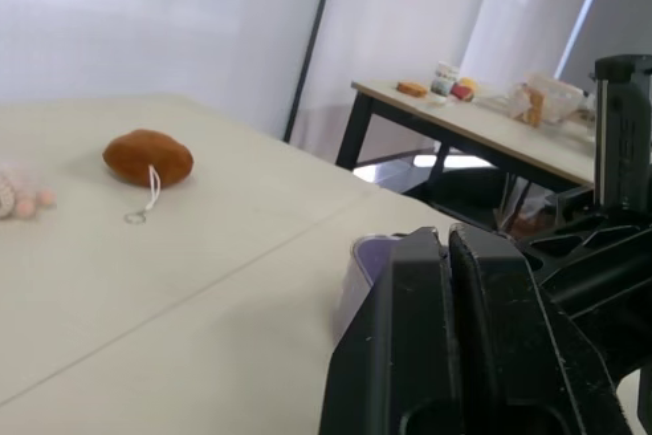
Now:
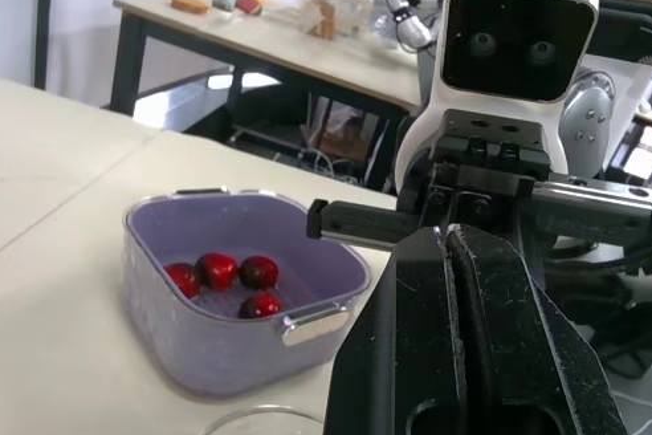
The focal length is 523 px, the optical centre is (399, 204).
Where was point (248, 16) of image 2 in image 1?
[460, 101]
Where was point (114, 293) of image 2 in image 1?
[328, 316]
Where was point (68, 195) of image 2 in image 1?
[301, 230]
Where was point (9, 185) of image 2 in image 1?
[260, 215]
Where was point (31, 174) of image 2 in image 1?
[276, 209]
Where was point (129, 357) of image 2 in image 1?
hidden
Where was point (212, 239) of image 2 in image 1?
hidden
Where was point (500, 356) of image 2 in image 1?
on the gripper
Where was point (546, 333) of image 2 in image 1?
on the gripper
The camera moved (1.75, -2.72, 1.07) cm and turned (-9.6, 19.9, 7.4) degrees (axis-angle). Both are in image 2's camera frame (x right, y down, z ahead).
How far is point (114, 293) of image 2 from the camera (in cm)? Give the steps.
Same point in image 1: (328, 316)
Lens distortion: small
With the camera's turn undone = (328, 316) rotated by (9.6, -19.9, -7.4) degrees = (141, 255)
Parallax in y = 255 - 293 = -38 px
Pixels from centre = 255 - 204 = 51 px
Depth = (focal length * move down - pixels from centre * move ahead) / parallax = (523 * (-2.72) - 51 * 1.07) / (-38) = (-1422.56 - 54.57) / (-38) = -1477.13 / (-38) = 38.9 cm
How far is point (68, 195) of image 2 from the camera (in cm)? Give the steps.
Same point in image 1: (301, 230)
Lens distortion: small
With the camera's turn undone = (301, 230) rotated by (9.6, -19.9, -7.4) degrees = (89, 166)
Parallax in y = 166 - 195 = -29 px
Pixels from centre = 166 - 204 = -38 px
Depth = (focal length * move down - pixels from centre * move ahead) / parallax = (523 * (-2.72) - (-38) * 1.07) / (-29) = (-1422.56 - (-40.66)) / (-29) = -1381.9 / (-29) = 47.7 cm
